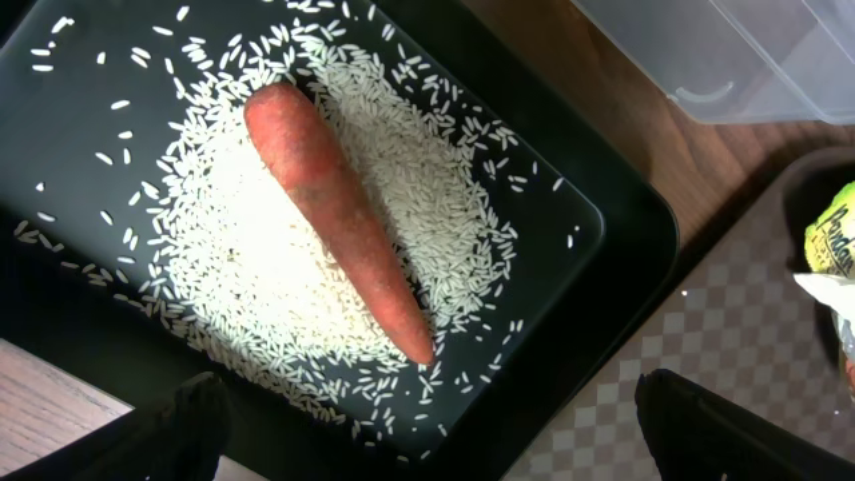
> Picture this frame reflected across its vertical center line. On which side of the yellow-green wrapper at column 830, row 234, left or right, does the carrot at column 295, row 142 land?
right
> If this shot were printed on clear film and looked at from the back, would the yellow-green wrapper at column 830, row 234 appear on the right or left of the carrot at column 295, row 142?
left
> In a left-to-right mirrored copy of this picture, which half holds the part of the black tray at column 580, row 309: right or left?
left
